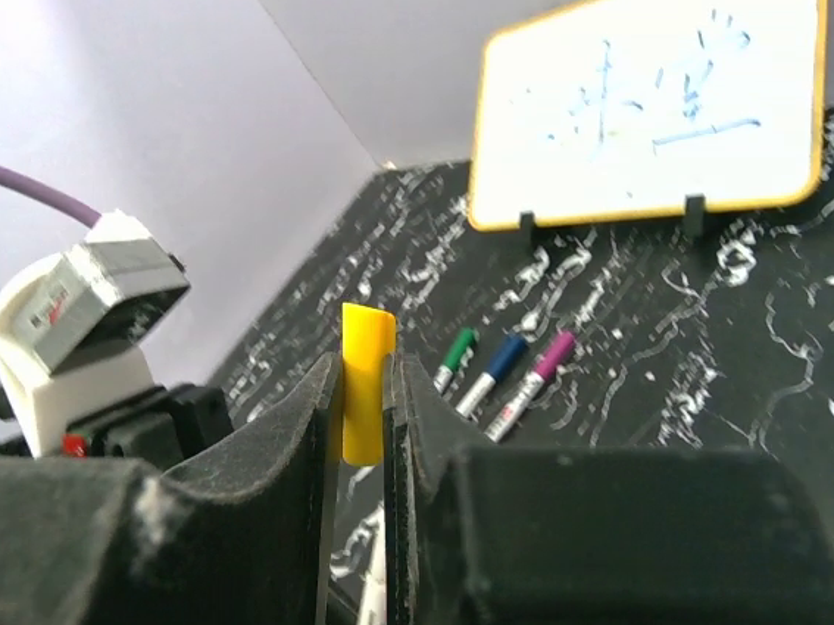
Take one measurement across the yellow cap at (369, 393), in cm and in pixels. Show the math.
True size ≈ 4.0 cm
Edge pixels: (369, 308), (369, 465)
Apparent size = 465 − 308 = 157 px
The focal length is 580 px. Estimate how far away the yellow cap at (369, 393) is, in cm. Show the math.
Distance from the camera = focal length × true size / apparent size = 580 × 4.0 / 157 = 14.8 cm
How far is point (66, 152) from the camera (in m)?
0.65
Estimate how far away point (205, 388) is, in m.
0.23
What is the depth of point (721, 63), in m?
0.44
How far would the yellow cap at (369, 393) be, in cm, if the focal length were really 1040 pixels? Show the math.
Distance from the camera = focal length × true size / apparent size = 1040 × 4.0 / 157 = 26.5 cm
